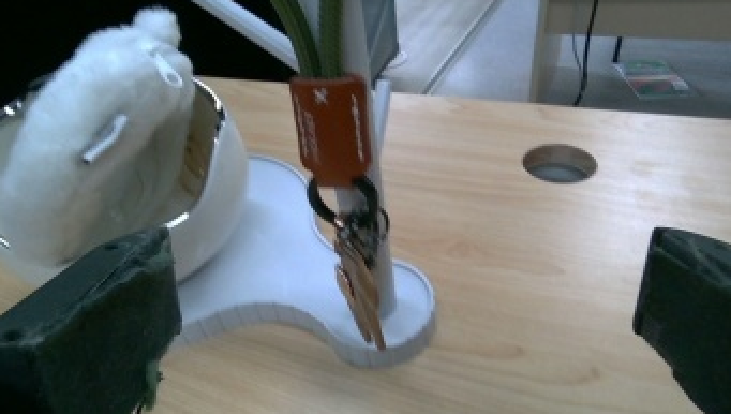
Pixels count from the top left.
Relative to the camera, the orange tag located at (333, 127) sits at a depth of 13.5cm.
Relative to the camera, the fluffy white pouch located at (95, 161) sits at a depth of 17.7cm.
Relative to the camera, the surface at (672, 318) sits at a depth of 7.7cm.
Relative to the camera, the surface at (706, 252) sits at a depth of 7.3cm.
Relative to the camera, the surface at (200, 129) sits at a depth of 27.9cm.
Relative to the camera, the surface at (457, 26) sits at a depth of 240.3cm.
